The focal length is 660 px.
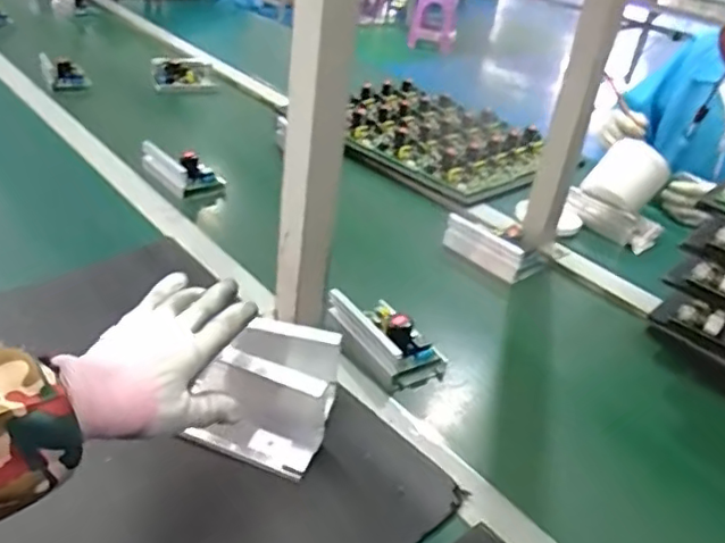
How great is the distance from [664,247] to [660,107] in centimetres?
40.2

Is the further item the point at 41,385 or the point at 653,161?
the point at 653,161

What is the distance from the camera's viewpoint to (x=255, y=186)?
2.119 metres

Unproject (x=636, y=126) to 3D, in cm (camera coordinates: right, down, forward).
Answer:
(49.0, -25.9, 117.8)

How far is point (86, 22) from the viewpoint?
1.871m

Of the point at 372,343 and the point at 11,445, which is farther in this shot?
the point at 372,343

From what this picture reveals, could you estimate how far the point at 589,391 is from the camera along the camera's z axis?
0.744 meters

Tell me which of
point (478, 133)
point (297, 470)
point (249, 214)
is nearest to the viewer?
point (297, 470)

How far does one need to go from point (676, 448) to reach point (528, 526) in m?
0.244

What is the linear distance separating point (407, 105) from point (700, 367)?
759 mm

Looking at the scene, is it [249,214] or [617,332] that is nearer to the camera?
[617,332]

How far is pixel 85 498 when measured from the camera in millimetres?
550

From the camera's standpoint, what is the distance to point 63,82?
1.292 meters

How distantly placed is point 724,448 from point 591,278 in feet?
1.012

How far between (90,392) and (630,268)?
0.813 meters

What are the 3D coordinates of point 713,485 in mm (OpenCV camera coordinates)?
(351, 214, 660)

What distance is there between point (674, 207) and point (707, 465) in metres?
0.560

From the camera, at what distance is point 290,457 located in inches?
22.16

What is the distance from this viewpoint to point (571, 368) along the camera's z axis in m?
0.771

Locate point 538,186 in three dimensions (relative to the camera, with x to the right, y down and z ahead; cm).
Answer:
(24.8, -12.0, 93.1)

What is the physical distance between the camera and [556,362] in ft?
2.545

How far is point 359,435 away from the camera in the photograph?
1.974 feet

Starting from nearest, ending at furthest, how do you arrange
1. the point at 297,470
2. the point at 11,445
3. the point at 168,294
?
the point at 11,445 < the point at 168,294 < the point at 297,470
